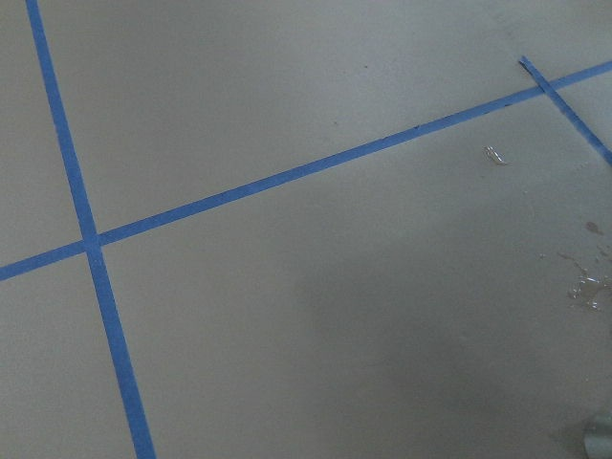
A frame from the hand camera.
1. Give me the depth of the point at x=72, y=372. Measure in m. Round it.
Approximately 0.28 m.
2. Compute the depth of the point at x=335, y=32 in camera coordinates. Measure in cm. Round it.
42 cm from the camera.
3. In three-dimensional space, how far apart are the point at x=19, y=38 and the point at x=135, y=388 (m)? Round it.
~0.33 m
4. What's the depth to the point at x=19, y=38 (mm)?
Around 397 mm.
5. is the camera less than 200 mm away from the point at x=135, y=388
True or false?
False.
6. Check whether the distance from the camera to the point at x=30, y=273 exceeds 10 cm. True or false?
True.
